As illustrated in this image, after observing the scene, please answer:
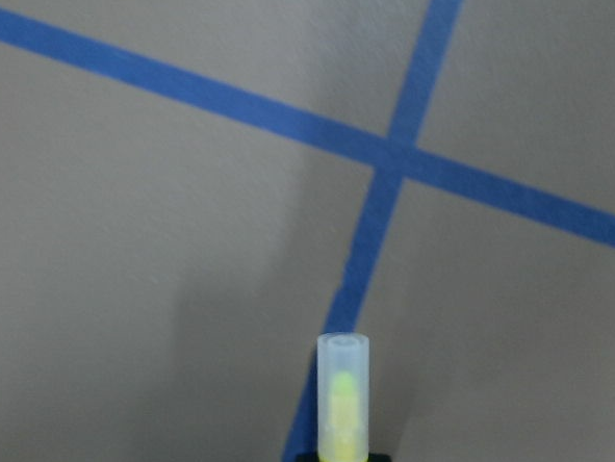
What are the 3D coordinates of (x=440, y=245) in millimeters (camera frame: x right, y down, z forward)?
(46, 5, 165)

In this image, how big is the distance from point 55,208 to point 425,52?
0.136 m

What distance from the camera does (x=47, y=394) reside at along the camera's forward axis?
0.170 m

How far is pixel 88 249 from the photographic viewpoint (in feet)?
0.543

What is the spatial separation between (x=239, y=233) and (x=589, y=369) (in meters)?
0.131

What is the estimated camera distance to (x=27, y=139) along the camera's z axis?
162 mm

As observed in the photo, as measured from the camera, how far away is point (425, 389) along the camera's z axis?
0.169 metres

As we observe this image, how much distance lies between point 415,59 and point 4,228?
0.499 feet

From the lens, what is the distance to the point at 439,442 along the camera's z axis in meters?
0.171

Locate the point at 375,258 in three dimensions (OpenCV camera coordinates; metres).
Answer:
(0.023, 0.009, 0.165)

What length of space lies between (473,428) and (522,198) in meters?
0.082

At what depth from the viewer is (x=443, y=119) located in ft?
0.529

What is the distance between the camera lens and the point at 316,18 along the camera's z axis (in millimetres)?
159

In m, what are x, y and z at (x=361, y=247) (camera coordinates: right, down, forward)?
(0.019, 0.006, 0.165)

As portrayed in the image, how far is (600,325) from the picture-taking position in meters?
0.167

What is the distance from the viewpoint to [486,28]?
0.159 metres

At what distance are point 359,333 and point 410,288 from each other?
23 millimetres

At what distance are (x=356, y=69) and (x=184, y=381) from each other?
0.403ft
